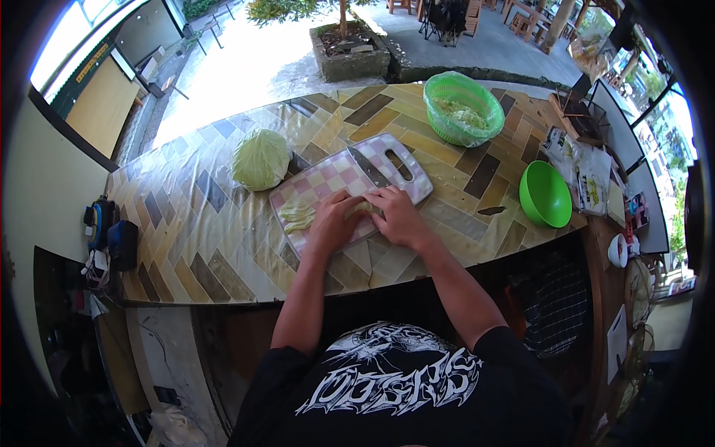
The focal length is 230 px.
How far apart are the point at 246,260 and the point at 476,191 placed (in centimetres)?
59.9

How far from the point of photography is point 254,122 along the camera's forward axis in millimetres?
630

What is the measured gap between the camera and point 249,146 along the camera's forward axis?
471mm

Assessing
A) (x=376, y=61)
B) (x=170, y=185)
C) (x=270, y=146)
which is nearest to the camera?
(x=270, y=146)

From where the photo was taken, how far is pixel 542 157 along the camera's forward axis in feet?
1.881

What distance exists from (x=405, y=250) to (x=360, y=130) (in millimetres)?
344

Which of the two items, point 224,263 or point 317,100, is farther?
point 317,100

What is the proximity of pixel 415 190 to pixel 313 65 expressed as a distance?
2.396 metres

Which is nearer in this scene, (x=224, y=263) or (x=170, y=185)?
(x=224, y=263)

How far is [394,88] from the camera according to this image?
25.81 inches

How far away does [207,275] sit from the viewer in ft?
1.571

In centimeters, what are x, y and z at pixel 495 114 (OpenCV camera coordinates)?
(39.0, -28.6, 50.6)

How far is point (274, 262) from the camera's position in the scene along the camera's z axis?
490 millimetres

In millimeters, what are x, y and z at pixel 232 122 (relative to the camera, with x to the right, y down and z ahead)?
(-409, -317, 639)

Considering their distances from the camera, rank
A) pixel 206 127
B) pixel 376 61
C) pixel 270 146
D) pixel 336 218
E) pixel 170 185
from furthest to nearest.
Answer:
1. pixel 376 61
2. pixel 206 127
3. pixel 170 185
4. pixel 270 146
5. pixel 336 218

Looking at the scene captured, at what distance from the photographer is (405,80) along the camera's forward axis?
2.208 m

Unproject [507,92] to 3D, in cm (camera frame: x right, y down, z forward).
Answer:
(62.2, -51.2, 67.6)

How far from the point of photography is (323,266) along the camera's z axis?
432 mm

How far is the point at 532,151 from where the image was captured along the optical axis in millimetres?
586

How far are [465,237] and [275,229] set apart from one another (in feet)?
1.477

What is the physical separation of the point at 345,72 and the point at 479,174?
76.99 inches

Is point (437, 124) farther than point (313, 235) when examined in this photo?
Yes

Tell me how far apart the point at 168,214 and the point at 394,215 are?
0.672 metres
